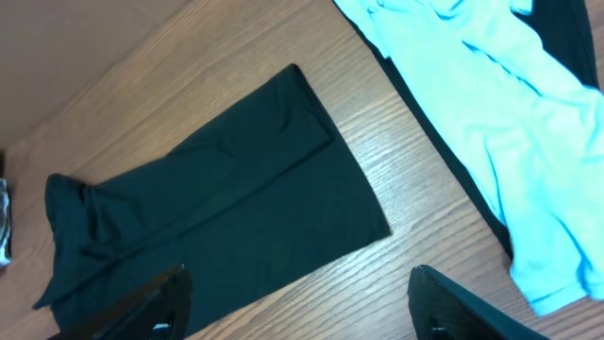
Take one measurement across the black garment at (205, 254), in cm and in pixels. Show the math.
Physical span: about 27.4 cm
Opposite edges: (161, 158), (232, 311)
Span in the image = sqrt((232 - 161)^2 + (311 - 158)^2) = 169 px
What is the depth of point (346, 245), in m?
0.396
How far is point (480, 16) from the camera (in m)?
0.370
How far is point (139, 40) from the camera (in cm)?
59.6
